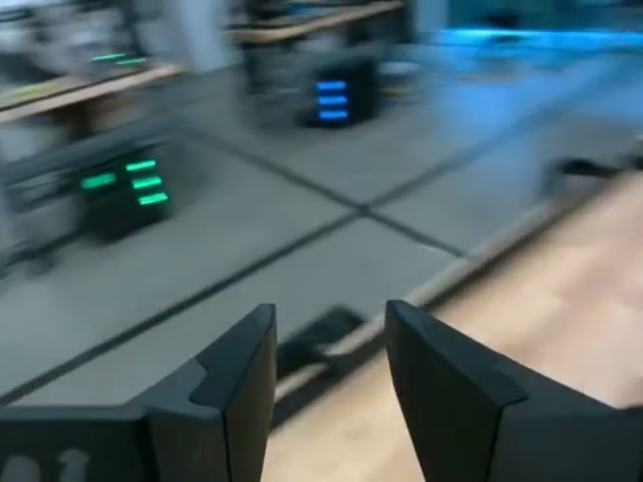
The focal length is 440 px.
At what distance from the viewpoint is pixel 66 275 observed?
2.288 meters

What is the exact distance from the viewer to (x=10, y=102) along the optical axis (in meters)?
2.169

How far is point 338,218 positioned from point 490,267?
1.867 meters

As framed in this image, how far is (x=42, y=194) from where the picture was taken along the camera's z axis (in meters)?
2.442

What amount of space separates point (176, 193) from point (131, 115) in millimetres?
588

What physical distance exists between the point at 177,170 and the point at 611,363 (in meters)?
3.167

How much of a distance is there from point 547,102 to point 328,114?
177.3 centimetres

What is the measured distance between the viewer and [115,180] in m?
2.432

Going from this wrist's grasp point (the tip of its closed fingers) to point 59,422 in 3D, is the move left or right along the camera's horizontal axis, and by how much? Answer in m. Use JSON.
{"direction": "left", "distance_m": 0.023}

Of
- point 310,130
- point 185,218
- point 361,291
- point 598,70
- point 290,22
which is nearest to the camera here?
point 361,291

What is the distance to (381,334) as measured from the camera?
1.747 ft

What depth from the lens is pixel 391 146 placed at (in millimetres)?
3282

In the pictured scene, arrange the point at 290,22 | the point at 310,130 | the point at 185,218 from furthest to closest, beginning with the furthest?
1. the point at 310,130
2. the point at 290,22
3. the point at 185,218

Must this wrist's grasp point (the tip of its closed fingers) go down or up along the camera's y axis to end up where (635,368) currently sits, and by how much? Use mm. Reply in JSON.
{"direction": "down", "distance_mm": 113}

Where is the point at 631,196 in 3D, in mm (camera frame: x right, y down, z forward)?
(509, -74, 750)

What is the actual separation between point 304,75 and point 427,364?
3668 millimetres

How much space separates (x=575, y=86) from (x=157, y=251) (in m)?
3.709

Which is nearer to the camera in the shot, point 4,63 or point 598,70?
point 4,63

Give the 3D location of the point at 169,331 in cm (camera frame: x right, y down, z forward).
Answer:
(-66.3, 39.3, 183.4)

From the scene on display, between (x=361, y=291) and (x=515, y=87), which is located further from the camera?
(x=515, y=87)

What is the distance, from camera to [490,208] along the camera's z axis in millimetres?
2402

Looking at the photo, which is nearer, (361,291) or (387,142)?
(361,291)

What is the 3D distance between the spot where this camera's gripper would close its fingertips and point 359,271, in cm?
195.4

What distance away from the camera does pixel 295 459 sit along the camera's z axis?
0.417 meters

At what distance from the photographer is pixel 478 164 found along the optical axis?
112.48 inches

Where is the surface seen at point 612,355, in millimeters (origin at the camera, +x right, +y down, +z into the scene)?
(312, 124, 487)

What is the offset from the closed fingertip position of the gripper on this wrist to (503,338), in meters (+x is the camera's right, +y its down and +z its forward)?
(0.210, 0.094, 0.412)
